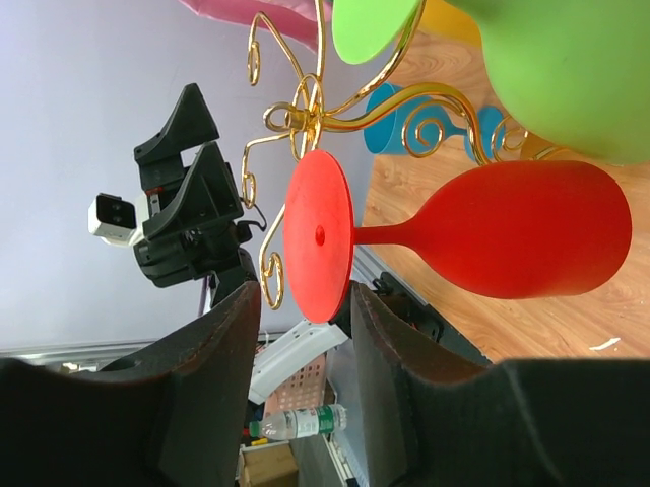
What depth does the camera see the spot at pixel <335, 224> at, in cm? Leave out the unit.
14.9
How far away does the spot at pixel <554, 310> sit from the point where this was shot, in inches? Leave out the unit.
17.3
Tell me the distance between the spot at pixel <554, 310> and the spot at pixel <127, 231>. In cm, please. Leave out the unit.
47.9
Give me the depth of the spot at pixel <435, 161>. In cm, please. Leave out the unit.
64.5
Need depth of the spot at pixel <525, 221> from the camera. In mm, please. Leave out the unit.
182
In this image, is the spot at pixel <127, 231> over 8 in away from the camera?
Yep
